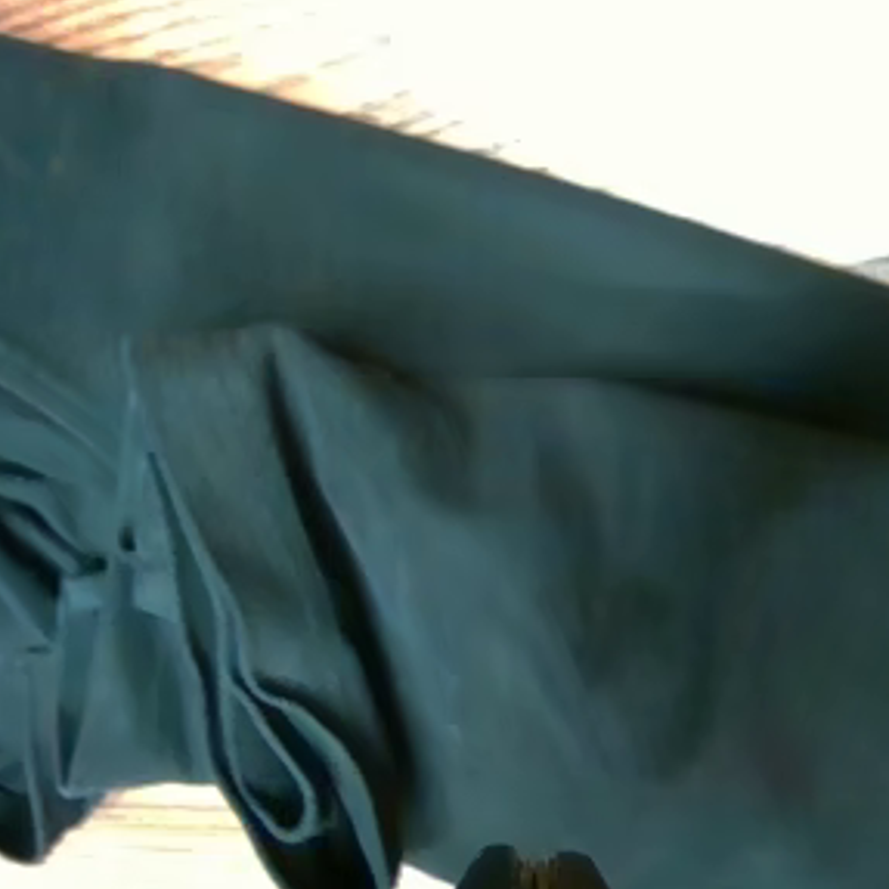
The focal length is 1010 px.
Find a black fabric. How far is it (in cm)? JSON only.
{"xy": [302, 466], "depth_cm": 18.5}
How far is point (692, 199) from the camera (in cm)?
20.9
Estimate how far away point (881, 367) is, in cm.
20.4
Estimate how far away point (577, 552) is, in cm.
18.7
